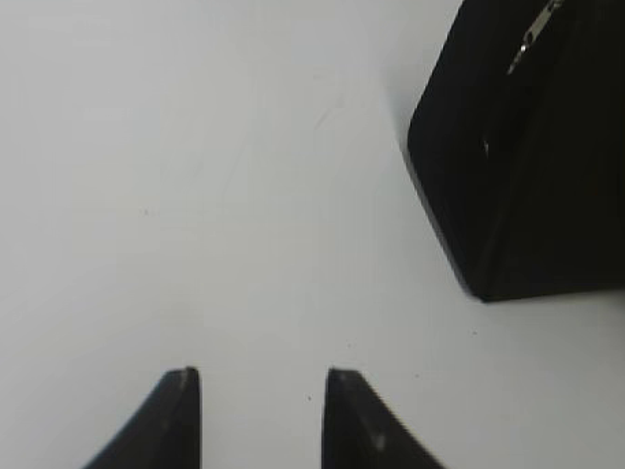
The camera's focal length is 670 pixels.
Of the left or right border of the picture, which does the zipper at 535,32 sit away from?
left
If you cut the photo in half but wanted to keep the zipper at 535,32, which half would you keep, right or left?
right
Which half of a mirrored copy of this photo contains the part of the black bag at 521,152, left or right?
left
